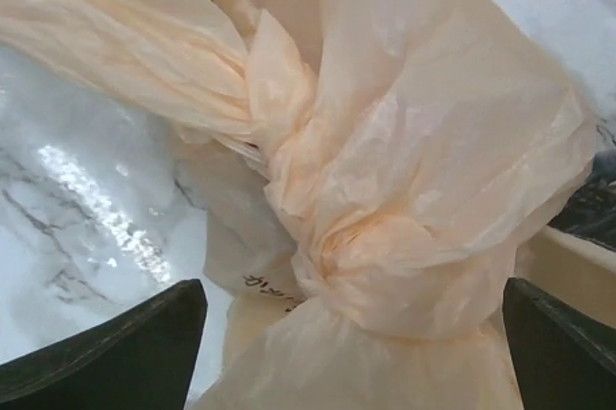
Q1. What side-to-side motion aligns the claw with the knotted peach plastic bag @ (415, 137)?
A1. right 0.7 inches

Q2. Robot, how far forward along the gripper's pointing direction is the knotted peach plastic bag from your fingertips?
A2. 1.1 inches

